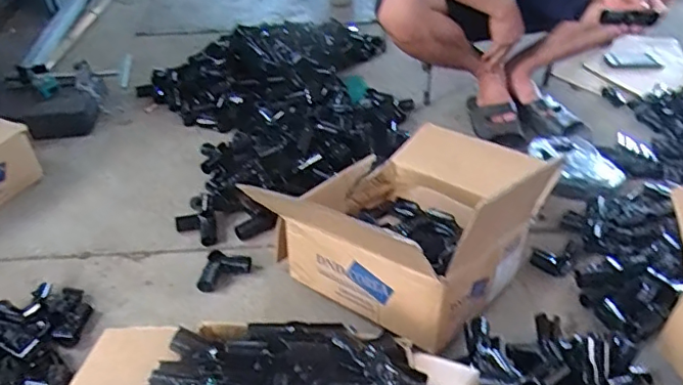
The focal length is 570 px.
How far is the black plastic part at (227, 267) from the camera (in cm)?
105.6
